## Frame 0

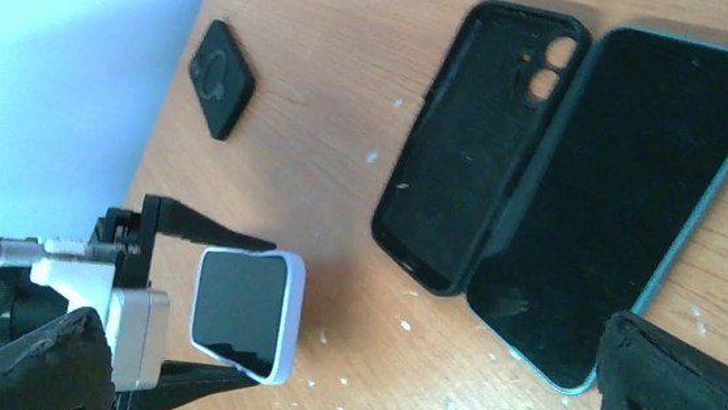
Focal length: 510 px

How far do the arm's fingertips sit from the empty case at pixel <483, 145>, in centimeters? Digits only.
19
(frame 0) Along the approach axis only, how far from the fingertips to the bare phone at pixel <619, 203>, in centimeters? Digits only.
10
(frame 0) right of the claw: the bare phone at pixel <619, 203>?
Yes.
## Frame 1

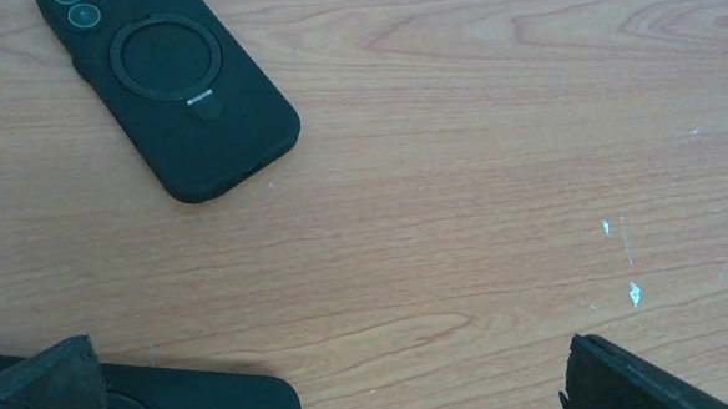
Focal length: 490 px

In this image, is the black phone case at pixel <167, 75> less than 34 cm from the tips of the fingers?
Yes.
